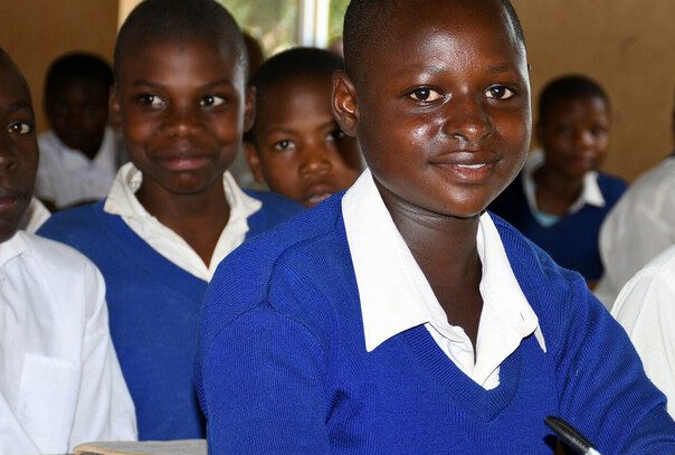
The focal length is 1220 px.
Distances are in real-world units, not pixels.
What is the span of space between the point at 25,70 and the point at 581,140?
13.3 ft

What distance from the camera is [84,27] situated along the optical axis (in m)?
7.74

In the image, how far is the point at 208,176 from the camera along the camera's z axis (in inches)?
106

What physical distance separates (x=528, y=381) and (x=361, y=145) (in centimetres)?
38

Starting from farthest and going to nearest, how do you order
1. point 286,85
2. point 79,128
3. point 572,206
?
point 79,128, point 572,206, point 286,85

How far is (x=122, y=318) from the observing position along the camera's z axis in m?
2.53

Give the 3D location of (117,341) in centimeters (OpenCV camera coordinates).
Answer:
(-45, 23, 251)

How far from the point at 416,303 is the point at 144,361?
1162 millimetres

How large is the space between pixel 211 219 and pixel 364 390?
1437 millimetres

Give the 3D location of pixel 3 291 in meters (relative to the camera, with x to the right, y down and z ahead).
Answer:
(-0.62, 0.12, 2.28)

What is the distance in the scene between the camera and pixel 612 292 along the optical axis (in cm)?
397

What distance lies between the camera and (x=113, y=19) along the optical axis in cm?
754

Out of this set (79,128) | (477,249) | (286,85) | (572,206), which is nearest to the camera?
(477,249)

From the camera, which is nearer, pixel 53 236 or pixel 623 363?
pixel 623 363

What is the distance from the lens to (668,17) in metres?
6.57

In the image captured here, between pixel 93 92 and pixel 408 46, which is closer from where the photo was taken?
pixel 408 46

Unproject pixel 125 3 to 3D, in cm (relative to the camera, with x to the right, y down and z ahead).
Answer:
(-129, -136, 753)

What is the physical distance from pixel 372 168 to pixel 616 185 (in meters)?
4.07

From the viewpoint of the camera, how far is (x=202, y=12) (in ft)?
9.11

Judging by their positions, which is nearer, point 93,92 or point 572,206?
point 572,206

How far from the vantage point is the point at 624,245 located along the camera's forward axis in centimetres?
407

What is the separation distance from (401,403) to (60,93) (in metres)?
5.53

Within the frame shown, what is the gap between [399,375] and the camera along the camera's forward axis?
1.41m
